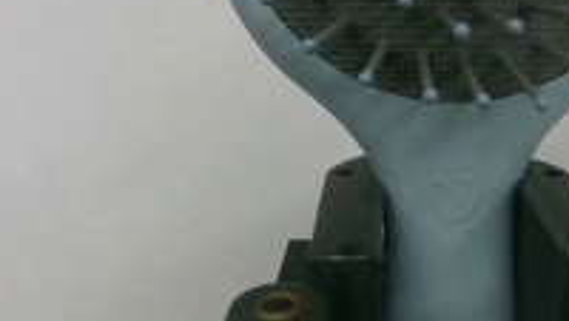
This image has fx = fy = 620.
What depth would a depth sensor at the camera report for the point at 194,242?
~0.203 meters
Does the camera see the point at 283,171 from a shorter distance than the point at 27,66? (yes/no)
yes
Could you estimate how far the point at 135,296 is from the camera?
~0.199 meters
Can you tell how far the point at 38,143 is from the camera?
~0.233 meters
